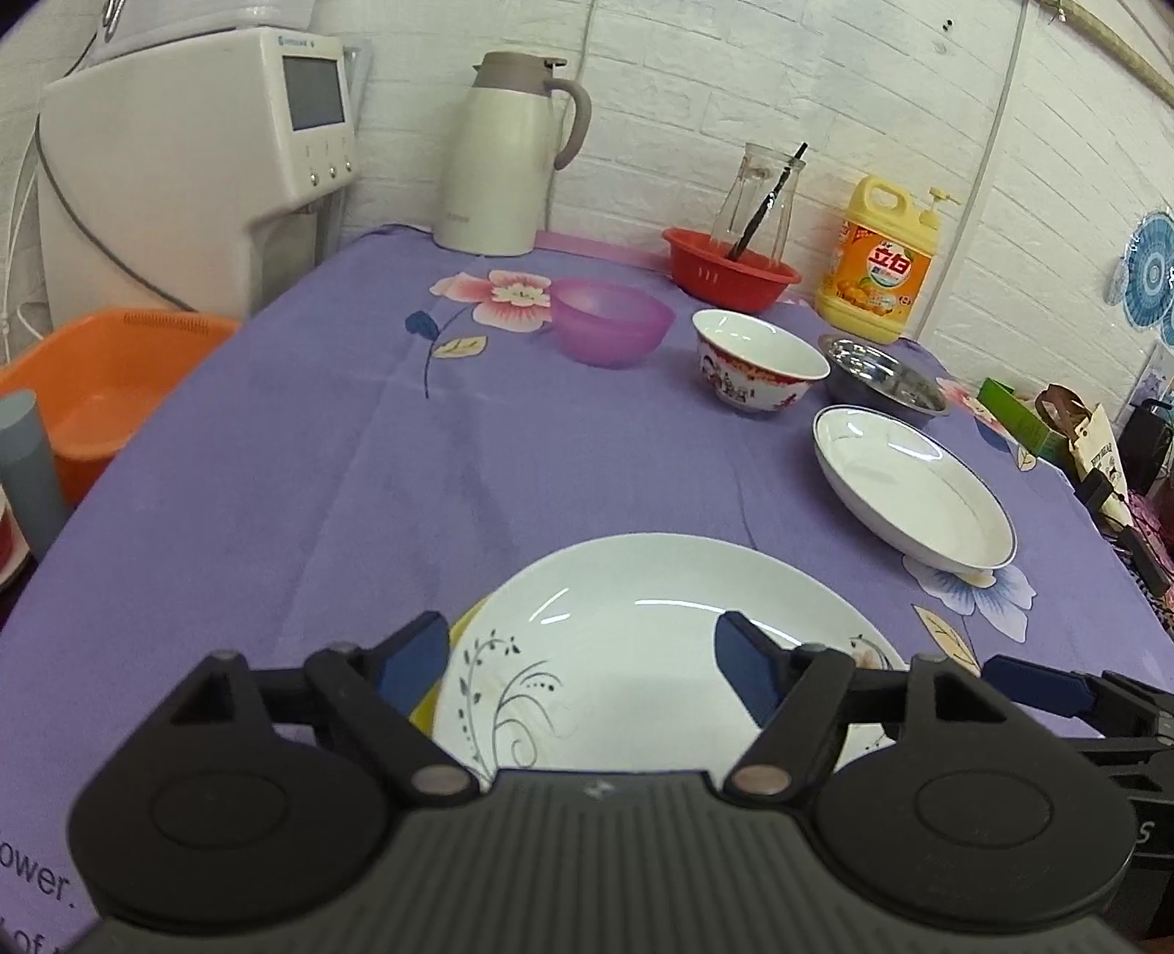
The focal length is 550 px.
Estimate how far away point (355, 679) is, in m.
0.083
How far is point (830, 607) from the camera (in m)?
0.206
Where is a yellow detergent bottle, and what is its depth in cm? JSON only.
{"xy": [885, 272], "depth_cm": 66.4}
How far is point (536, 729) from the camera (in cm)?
16.8
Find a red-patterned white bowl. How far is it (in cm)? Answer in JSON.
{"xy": [756, 368], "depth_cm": 35.9}
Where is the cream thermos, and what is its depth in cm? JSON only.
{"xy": [503, 155], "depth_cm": 53.5}
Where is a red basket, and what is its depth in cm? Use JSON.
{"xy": [731, 276], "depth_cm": 59.5}
